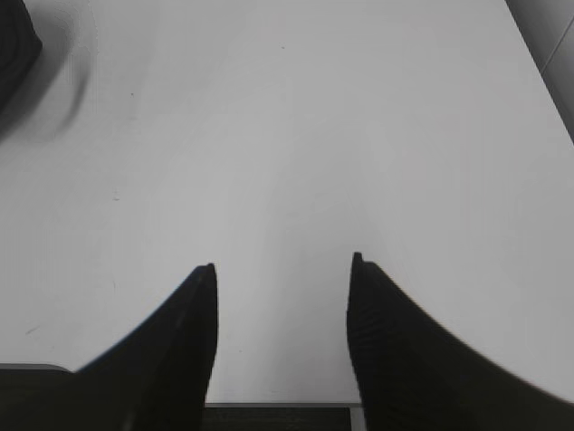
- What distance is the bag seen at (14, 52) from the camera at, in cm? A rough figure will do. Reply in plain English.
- From the lens, the bag seen at (14, 52) is about 43 centimeters away.
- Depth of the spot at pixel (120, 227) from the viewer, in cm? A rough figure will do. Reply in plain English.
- Measured from the camera, the spot at pixel (120, 227) is 38 centimeters away.
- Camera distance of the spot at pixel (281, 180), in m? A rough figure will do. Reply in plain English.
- The spot at pixel (281, 180) is at a depth of 0.41 meters.
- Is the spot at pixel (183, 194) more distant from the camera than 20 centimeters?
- yes
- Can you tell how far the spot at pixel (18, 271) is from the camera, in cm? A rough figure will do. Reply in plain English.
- The estimated depth of the spot at pixel (18, 271) from the camera is 36 centimeters.
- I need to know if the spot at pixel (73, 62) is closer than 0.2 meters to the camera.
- no
